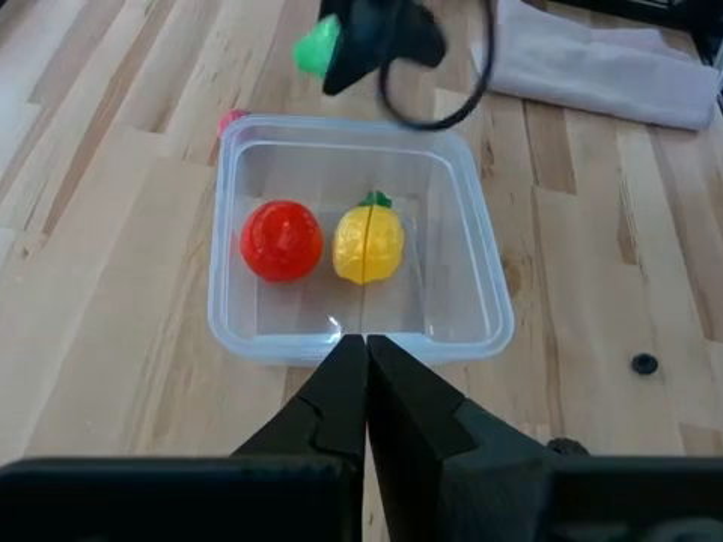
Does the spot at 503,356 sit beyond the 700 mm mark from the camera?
Nope.
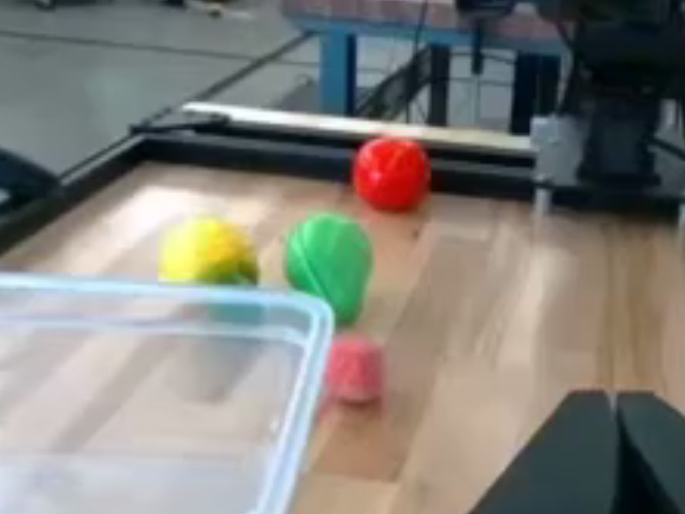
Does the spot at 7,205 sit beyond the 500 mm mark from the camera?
Yep.
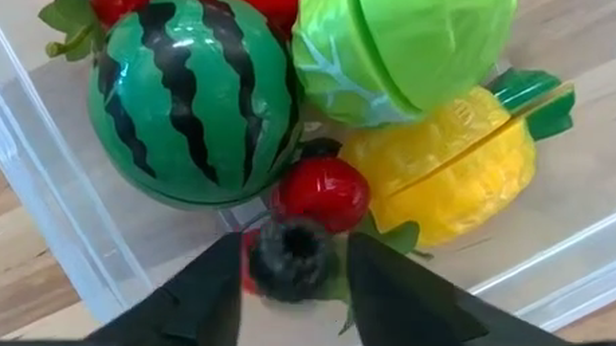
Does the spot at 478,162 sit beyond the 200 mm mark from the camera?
Nope.
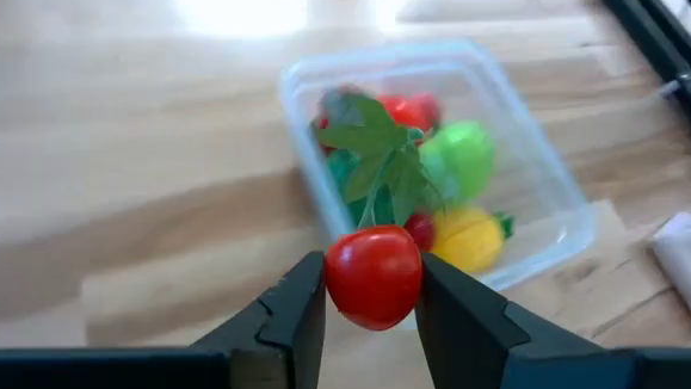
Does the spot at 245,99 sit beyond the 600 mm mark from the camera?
Nope.
